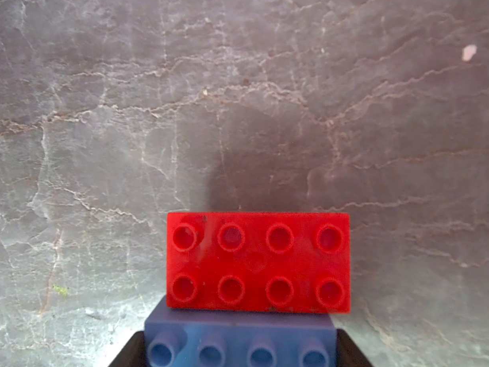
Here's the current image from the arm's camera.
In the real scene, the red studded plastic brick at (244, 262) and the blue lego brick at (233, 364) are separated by 3 cm, point to point.
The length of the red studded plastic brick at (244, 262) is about 6 cm.
